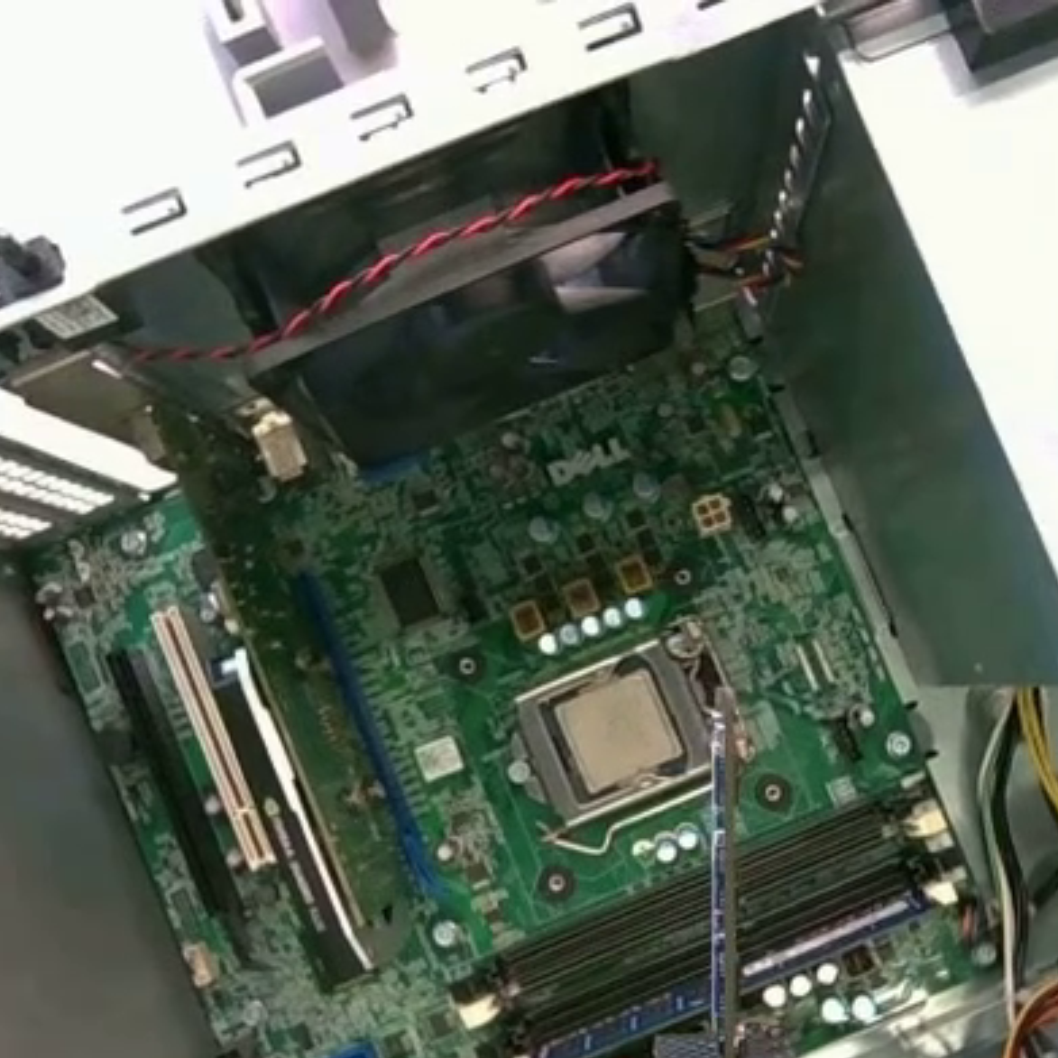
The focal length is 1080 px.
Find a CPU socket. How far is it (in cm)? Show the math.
Location: (615, 731)
Edges: (534, 767), (698, 702)
Apparent size = sqrt((698 - 534)^2 + (767 - 702)^2) = 176 px
Physical size: about 5.5 cm
Depth = focal length * physical size / apparent size = 1080 * 5.5 / 176 = 33.8 cm
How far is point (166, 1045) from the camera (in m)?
0.32
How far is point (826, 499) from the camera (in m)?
0.35
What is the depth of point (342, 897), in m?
0.27
